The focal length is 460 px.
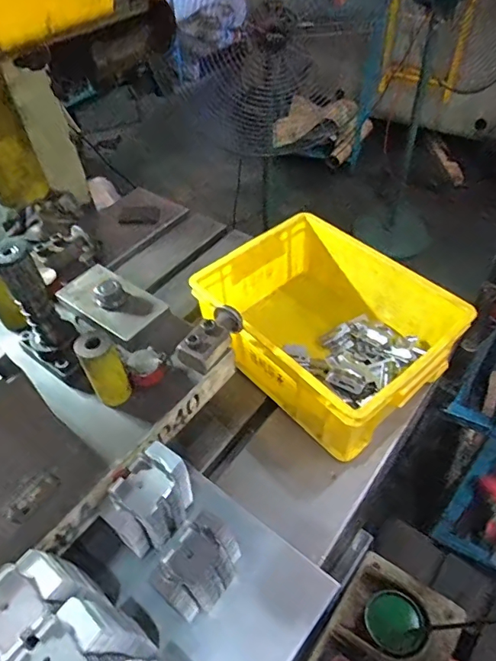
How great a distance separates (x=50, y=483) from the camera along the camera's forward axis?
508 mm

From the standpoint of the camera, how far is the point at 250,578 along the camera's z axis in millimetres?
550

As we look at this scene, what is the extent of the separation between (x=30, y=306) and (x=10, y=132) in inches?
9.78

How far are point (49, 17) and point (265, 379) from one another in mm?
583

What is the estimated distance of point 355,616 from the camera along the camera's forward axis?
62.7cm

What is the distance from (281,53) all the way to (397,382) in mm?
1483

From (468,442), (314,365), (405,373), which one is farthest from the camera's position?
(468,442)

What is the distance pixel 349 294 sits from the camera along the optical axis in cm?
86.2

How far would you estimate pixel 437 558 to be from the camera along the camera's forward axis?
147.2 centimetres

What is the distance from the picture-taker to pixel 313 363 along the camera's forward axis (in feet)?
2.39

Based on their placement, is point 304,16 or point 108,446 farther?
point 304,16

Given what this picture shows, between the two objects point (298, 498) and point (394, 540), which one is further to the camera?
point (394, 540)

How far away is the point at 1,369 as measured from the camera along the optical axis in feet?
1.61

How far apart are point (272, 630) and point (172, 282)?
2.058ft

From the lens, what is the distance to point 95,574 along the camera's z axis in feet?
1.76

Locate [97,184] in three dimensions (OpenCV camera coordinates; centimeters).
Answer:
(-65.8, -63.8, 202.2)

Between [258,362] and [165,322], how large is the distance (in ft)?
0.50

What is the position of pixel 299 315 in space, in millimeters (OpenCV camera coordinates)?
(93, -27, 838)

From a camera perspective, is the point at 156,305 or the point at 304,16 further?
the point at 304,16

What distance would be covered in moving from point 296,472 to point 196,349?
0.23 meters

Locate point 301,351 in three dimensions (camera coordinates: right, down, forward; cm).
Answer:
(8.7, 3.4, 74.9)

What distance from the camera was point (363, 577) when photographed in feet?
2.16

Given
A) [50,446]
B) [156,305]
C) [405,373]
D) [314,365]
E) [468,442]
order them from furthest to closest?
[468,442] > [314,365] > [156,305] > [405,373] > [50,446]
